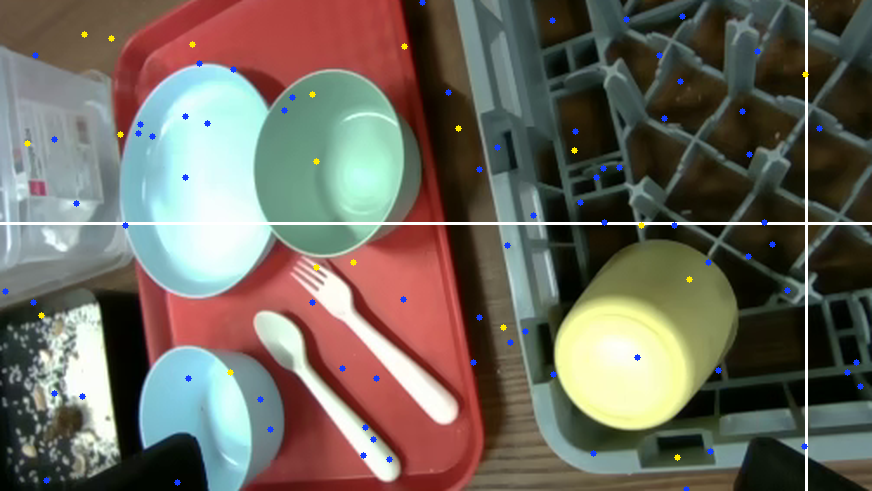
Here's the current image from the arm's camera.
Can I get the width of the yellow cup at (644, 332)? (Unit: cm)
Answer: The span of the yellow cup at (644, 332) from edge to edge is 6.0 centimetres.
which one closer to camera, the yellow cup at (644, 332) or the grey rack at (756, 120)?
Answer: Looking at the yellow cup at (644, 332) and the grey rack at (756, 120), what sits nearer the lens is the yellow cup.
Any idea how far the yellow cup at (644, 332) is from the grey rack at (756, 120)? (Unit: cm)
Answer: distance from the yellow cup at (644, 332) to the grey rack at (756, 120) is roughly 15.2 centimetres
